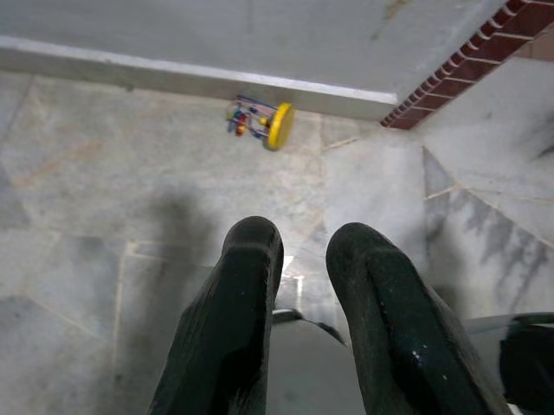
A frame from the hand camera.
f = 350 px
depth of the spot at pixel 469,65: 468 mm.
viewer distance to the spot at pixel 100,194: 650 mm.
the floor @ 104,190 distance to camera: 651 mm.
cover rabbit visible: 0.
